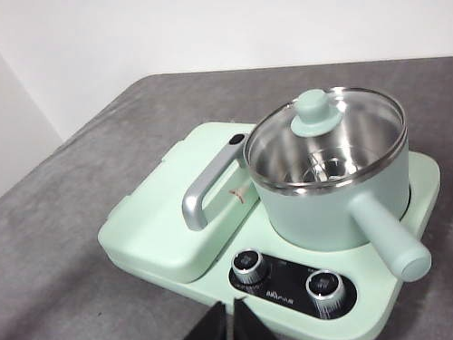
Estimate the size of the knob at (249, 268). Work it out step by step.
Physical size ≈ 3.6 cm
Edges: (241, 251), (257, 282)
Apparent size = sqrt((257 - 241)^2 + (282 - 251)^2) = 35 px
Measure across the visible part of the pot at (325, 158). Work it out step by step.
Physical size ≈ 17.5 cm
Edges: (303, 247), (342, 87)
Apparent size = sqrt((342 - 303)^2 + (247 - 87)^2) = 165 px
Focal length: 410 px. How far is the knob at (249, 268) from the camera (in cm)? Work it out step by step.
Distance = focal length * physical size / apparent size = 410 * 3.6 / 35 = 42.2 cm
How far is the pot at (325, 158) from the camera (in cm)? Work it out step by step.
Distance = focal length * physical size / apparent size = 410 * 17.5 / 165 = 43.5 cm
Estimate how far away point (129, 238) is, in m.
0.490
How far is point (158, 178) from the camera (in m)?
0.561
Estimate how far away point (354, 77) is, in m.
0.740
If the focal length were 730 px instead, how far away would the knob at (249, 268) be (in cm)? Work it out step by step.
Distance = focal length * physical size / apparent size = 730 * 3.6 / 35 = 75.1 cm
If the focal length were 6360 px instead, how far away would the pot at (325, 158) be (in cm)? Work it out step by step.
Distance = focal length * physical size / apparent size = 6360 * 17.5 / 165 = 674.5 cm
